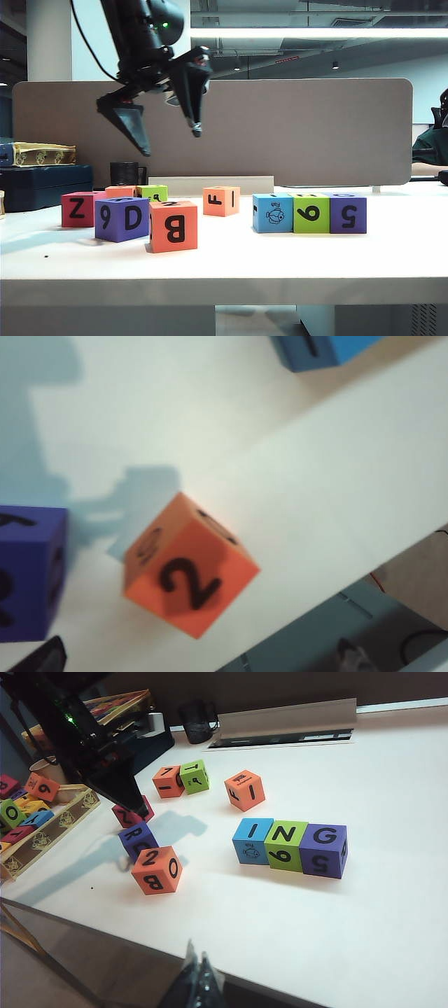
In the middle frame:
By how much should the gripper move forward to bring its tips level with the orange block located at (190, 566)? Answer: 7.3cm
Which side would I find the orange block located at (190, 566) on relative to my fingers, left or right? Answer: Left
